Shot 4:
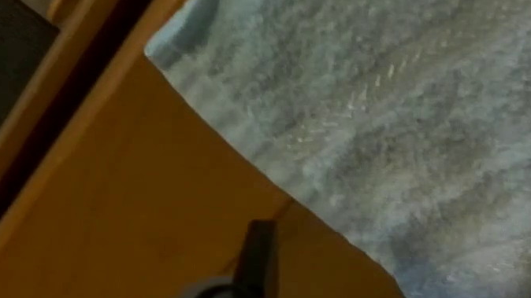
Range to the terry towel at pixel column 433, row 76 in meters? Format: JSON {"answer_m": 0.208}
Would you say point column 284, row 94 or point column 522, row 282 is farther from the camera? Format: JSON {"answer": "point column 522, row 282"}
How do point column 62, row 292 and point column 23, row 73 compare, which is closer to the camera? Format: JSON {"answer": "point column 62, row 292"}
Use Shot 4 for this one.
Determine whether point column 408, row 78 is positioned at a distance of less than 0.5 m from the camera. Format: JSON {"answer": true}
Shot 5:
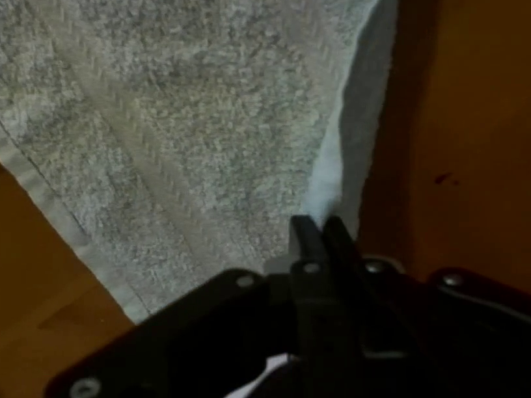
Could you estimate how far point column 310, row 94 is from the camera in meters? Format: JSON {"answer_m": 0.212}
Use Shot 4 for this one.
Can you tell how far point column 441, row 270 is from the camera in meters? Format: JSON {"answer_m": 0.248}
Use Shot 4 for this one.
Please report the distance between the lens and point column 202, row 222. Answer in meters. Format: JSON {"answer_m": 0.244}
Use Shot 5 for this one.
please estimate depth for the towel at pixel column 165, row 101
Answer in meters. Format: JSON {"answer_m": 0.217}
